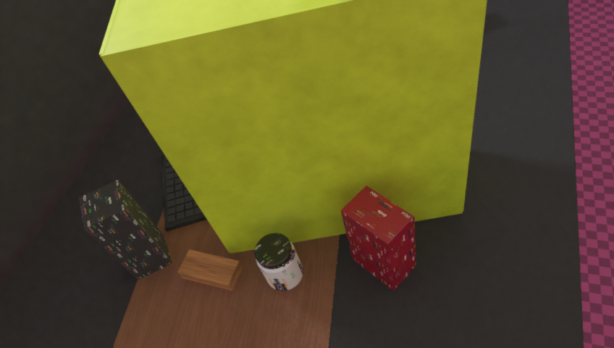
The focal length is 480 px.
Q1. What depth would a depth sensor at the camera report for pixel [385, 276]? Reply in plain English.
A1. Pixel [385, 276] has a depth from the camera of 77.4 cm.

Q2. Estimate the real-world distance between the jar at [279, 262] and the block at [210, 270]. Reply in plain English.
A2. The distance of the jar at [279, 262] from the block at [210, 270] is about 16.6 cm.

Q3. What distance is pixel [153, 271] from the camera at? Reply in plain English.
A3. The range from the camera to pixel [153, 271] is 90.3 cm.

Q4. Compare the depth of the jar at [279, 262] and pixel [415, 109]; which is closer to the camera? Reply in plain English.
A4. Between the jar at [279, 262] and pixel [415, 109], the one more in the foreground is pixel [415, 109].

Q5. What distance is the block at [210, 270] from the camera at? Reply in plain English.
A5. From where the picture was taken, the block at [210, 270] is about 85.7 cm away.

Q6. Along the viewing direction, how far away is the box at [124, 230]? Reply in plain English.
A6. In camera coordinates, the box at [124, 230] has a depth of 79.7 cm.

